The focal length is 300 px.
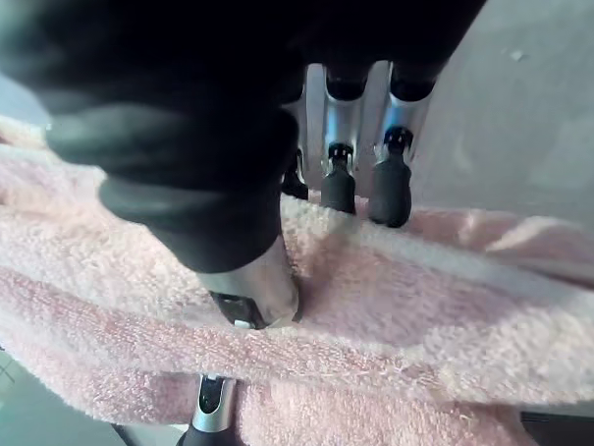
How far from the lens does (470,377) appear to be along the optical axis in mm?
112

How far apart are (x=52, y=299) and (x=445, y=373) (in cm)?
15.3

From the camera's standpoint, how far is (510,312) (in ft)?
0.34

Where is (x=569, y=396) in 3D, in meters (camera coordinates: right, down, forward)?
(0.110, 0.070, 0.117)

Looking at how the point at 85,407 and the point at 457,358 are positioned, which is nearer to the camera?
the point at 457,358

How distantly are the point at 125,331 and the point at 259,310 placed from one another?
0.08m

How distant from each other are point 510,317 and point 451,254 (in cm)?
3.0

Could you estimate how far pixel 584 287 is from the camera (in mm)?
115

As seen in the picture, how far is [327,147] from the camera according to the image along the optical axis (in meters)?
0.15

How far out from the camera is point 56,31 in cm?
3.4

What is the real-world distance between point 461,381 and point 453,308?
0.03m

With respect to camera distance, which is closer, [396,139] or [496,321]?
[496,321]

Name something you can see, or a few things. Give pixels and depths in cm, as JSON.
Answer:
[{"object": "cloth", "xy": [424, 316], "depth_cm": 10.5}]

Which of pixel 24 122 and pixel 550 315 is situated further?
pixel 24 122

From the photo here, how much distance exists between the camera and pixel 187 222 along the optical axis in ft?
0.17

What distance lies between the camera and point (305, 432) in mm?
146

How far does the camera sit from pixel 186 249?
6.1cm

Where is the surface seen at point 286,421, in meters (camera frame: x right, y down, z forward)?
(-0.006, 0.102, 0.150)
